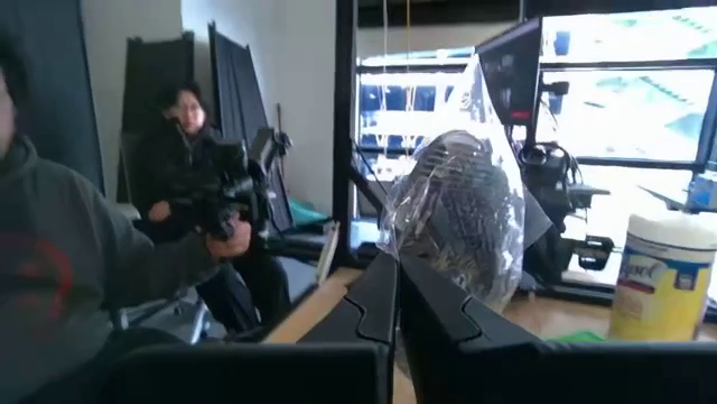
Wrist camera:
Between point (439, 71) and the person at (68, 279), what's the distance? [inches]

approx 130.9 in

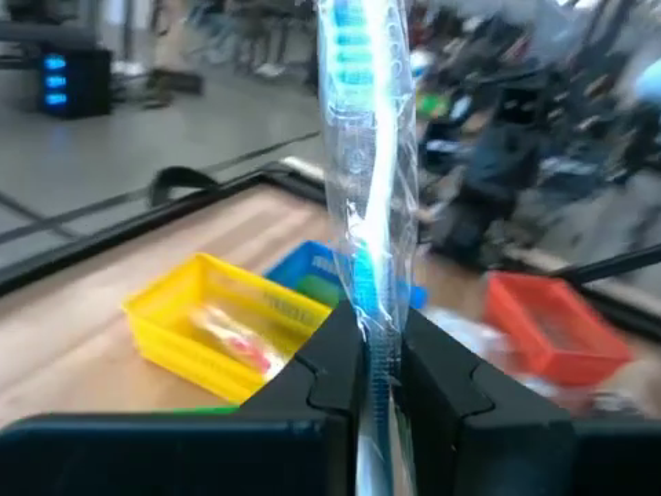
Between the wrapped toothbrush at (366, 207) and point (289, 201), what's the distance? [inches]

approx 27.2 in

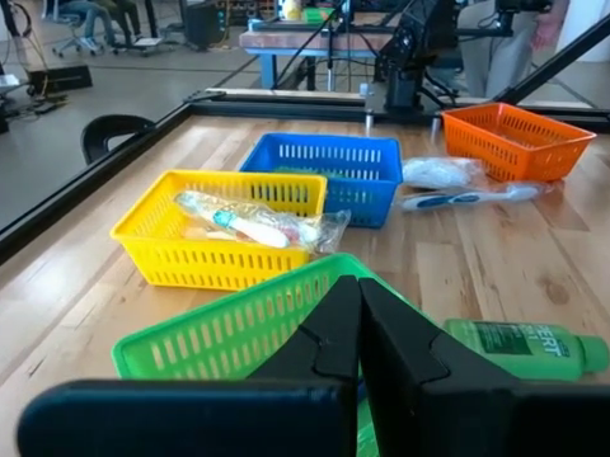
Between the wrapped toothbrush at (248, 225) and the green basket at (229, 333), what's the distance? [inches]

approx 3.3 in

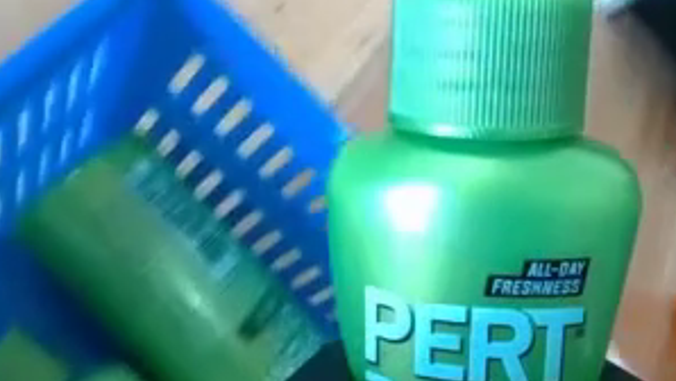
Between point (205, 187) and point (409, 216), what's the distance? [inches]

approx 4.4 in

